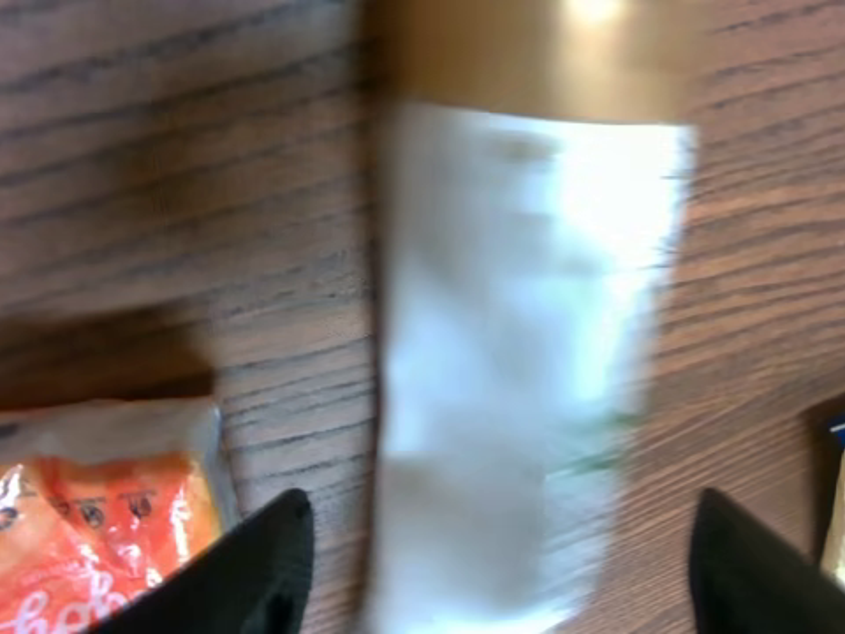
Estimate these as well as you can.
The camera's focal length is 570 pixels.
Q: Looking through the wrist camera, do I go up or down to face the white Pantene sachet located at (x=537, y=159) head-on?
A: Up
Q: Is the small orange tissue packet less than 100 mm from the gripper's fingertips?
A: Yes
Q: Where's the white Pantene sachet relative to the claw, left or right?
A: Right
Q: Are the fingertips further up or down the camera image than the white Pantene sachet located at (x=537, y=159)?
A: Down
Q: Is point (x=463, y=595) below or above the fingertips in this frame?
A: Below
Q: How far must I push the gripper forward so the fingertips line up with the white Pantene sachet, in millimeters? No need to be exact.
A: Approximately 70 mm
